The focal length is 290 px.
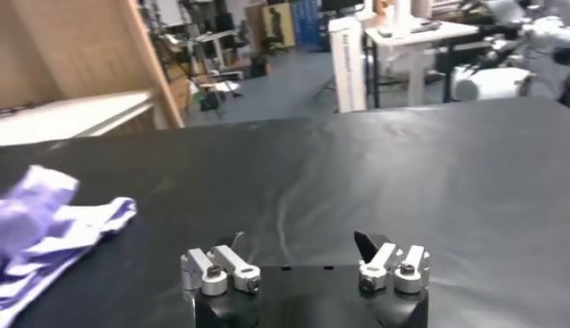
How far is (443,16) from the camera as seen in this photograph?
2191mm

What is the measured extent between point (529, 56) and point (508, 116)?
3.057 metres

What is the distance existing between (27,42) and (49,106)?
447mm

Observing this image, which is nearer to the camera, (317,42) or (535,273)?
(535,273)

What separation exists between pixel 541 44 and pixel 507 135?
1150 millimetres

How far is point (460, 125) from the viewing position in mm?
459

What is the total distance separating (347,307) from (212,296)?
0.065 metres

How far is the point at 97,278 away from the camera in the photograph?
309 mm

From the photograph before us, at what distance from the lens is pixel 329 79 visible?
4.166 m

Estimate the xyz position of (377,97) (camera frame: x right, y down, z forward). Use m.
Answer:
(0.705, -0.560, 2.291)

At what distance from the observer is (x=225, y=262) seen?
168 millimetres

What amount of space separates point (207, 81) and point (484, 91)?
3.509 meters

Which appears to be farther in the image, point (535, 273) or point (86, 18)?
point (86, 18)

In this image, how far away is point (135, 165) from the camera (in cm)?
55.0

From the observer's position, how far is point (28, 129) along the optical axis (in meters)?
1.029

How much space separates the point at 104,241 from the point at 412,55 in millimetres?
1356

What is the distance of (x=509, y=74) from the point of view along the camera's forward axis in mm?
2295

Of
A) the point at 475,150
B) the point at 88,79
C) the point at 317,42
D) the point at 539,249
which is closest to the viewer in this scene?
the point at 539,249

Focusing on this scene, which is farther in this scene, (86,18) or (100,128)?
(86,18)

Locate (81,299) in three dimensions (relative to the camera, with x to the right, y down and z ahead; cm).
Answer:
(-20.3, 12.9, 28.7)

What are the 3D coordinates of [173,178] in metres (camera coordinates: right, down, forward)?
(-0.186, 0.015, 0.480)

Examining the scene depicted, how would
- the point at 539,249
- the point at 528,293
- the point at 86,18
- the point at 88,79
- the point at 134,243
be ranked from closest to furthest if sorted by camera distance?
the point at 528,293 → the point at 539,249 → the point at 134,243 → the point at 86,18 → the point at 88,79

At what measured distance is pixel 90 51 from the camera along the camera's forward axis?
5.032 feet
